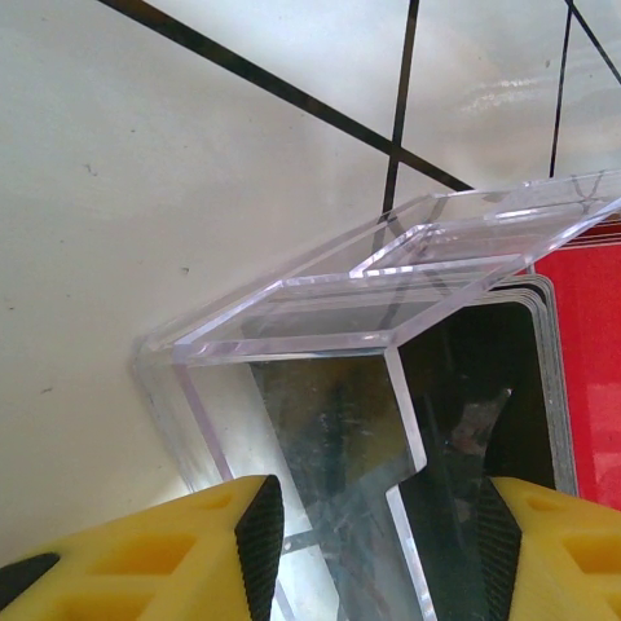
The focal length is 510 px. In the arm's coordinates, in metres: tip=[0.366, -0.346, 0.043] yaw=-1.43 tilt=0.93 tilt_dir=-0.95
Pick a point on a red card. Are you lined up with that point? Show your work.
Red card: at (617, 285)
Going straight down, the gripper lands at: (380, 499)
Gap right in the image ~ 0.038 m
Gap up in the image ~ 0.039 m
Image right, in the arm's axes = (cos(yaw), sin(yaw)) = (cos(-1.43), sin(-1.43)) = (0.140, -0.990)
Image up, in the arm's axes = (-sin(yaw), cos(yaw)) = (0.990, 0.140)
Move = gap right * image right + gap up * image up = 0.038 * (0.140, -0.990) + 0.039 * (0.990, 0.140) = (0.044, -0.032) m
New position = tip + move = (0.366, -0.346) + (0.044, -0.032) = (0.410, -0.378) m
Length of the move = sqrt(0.044**2 + (-0.032)**2) = 0.054 m
Lined up (within 0.02 m)? 0.054 >= 0.02, so no
